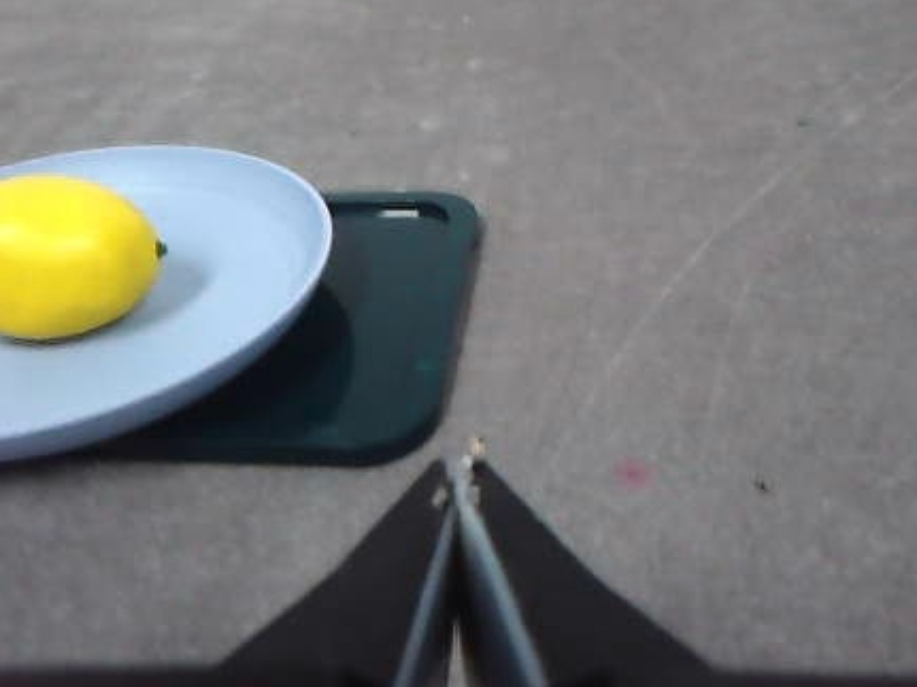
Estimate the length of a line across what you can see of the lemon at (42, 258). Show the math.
Physical size ≈ 5.8 cm
Endpoints: (42, 175), (42, 341)
Apparent size = 341 - 175 = 166 px
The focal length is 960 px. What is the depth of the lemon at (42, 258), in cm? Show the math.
Depth = focal length × physical size / apparent size = 960 × 5.8 / 166 = 33.5 cm
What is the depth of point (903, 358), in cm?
32.4
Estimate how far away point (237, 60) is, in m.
0.60
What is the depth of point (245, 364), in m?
0.31
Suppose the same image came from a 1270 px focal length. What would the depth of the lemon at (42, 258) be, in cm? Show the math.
Depth = focal length × physical size / apparent size = 1270 × 5.8 / 166 = 44.4 cm
